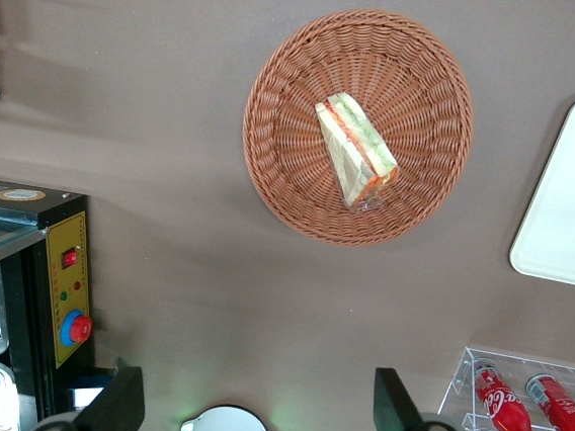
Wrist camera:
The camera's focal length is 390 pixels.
Q: Sweeping right in the camera image, does the gripper travel away from or toward the sandwich?
(1) away from
(2) toward
A: 2
Q: Swiping the sandwich away from the gripper: right or left, from the camera's view?
(1) right
(2) left
A: 1
